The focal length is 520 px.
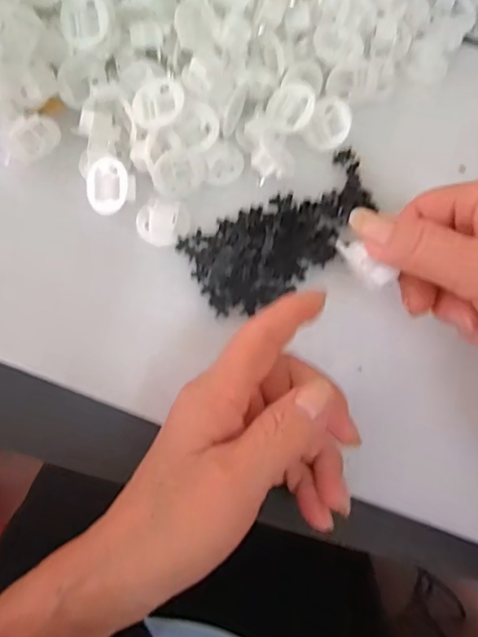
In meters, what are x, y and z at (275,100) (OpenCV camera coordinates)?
(0.023, -0.141, 0.321)

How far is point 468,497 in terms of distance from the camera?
28.9cm

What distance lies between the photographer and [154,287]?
0.989 ft

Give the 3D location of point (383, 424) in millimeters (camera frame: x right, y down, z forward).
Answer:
(77, 56, 301)

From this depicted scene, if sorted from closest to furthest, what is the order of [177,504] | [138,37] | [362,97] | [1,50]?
[177,504] < [1,50] < [138,37] < [362,97]

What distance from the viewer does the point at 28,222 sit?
307 mm

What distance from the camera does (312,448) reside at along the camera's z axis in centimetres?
25.4

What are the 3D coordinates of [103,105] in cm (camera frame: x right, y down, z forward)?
(-8.5, -13.5, 30.6)

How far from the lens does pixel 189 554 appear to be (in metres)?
0.211

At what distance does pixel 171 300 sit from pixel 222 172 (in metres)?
0.089

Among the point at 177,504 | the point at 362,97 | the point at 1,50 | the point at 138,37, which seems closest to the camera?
the point at 177,504

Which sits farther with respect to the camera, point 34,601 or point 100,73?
point 100,73

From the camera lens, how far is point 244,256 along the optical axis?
300 mm

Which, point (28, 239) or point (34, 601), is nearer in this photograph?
point (34, 601)

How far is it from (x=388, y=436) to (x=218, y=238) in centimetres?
14.5

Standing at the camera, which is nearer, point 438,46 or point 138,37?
point 138,37

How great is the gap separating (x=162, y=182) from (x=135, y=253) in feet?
0.152

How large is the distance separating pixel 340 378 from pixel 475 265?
0.370ft

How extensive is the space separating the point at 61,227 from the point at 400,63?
0.850ft

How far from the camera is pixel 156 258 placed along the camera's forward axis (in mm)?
305

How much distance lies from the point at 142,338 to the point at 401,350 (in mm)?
145

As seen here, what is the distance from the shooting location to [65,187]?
312mm

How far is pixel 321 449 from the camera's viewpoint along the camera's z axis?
0.254 m
